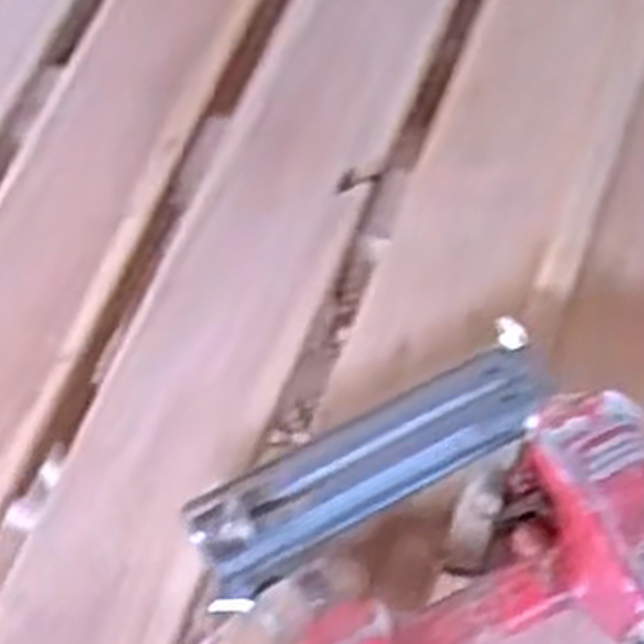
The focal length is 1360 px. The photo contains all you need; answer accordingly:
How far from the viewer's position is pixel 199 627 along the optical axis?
802mm

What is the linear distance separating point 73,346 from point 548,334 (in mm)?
306

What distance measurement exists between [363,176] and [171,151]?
0.135 m

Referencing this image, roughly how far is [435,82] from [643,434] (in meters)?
0.332

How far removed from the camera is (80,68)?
995 mm

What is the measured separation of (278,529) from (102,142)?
1.073 ft

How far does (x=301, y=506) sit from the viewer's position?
2.595 feet

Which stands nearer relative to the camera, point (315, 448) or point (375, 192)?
point (315, 448)

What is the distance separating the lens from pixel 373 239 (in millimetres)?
931

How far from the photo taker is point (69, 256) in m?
0.924

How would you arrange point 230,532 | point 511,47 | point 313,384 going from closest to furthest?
point 230,532
point 313,384
point 511,47

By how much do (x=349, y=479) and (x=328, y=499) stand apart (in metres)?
0.018

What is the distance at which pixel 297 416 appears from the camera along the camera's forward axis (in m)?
0.876

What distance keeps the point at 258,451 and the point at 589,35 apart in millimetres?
389

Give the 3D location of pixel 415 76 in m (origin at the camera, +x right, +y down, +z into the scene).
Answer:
(0.067, -0.175, 0.982)

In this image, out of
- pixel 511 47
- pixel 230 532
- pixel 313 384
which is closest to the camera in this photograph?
pixel 230 532

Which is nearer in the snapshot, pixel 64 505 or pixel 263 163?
pixel 64 505

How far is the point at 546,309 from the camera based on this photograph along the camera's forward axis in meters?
0.863

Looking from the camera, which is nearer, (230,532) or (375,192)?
(230,532)

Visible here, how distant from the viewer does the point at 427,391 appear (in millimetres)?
837

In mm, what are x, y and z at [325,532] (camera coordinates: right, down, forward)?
(2, 123, 790)

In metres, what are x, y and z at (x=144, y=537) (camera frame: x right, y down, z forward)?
(-0.108, 0.131, 0.831)

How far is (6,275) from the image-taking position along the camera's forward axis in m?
0.917
